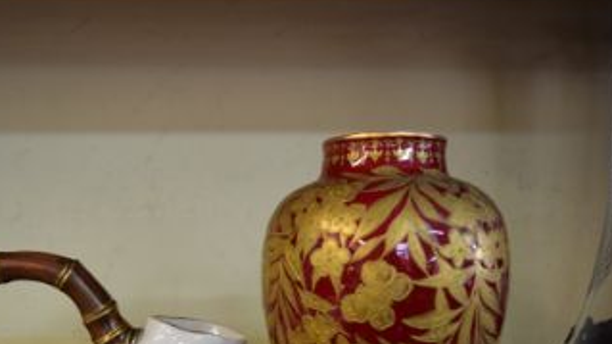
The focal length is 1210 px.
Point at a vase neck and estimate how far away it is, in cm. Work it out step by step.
Location: (384, 154)
Edge pixels: (325, 156), (444, 152)
Apparent span = √((444 - 325)² + (156 - 152)²) = 119 px
Actual span ≈ 5.9 cm
Depth = focal length · actual span / apparent span = 1210 · 5.9 / 119 = 60.0 cm
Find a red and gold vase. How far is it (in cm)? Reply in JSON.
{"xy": [386, 302], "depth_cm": 57.2}
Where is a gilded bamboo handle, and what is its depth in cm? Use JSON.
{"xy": [70, 285], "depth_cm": 62.1}
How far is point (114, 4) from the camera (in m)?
0.804
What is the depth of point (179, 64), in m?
0.810
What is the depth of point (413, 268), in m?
0.569
